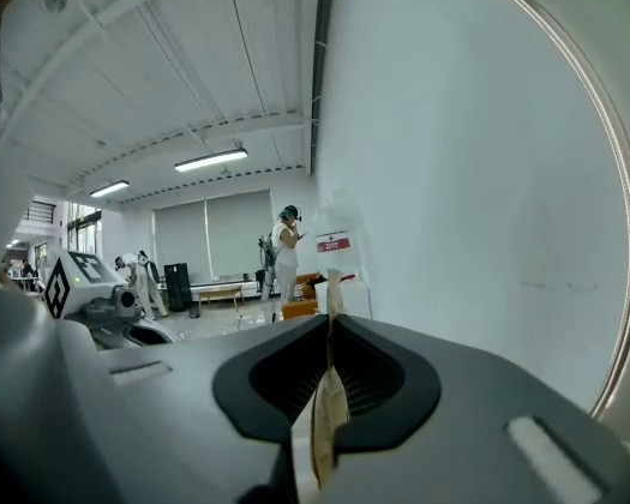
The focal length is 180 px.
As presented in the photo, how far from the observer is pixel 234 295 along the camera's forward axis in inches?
153.58

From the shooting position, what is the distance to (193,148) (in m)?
2.14

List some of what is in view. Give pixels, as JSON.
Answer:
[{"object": "packet", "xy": [335, 294]}]

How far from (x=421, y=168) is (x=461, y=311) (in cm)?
34.5

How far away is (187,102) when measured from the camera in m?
1.44

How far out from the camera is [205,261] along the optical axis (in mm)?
4196

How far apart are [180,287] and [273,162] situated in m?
3.69

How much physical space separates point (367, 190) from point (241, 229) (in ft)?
12.79

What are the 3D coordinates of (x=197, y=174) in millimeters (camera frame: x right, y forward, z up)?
(-2627, 3446, 1610)

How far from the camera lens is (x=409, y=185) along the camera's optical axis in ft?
1.43

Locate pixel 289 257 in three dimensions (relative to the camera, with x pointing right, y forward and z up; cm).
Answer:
(-31.3, 225.9, -6.9)

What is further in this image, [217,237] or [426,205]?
[217,237]

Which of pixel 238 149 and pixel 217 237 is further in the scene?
pixel 217 237

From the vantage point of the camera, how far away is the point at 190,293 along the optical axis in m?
4.17

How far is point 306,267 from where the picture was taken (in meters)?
3.65

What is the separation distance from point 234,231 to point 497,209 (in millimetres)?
4514

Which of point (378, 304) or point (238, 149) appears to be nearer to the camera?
point (378, 304)

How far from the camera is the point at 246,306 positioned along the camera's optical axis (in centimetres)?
368.6
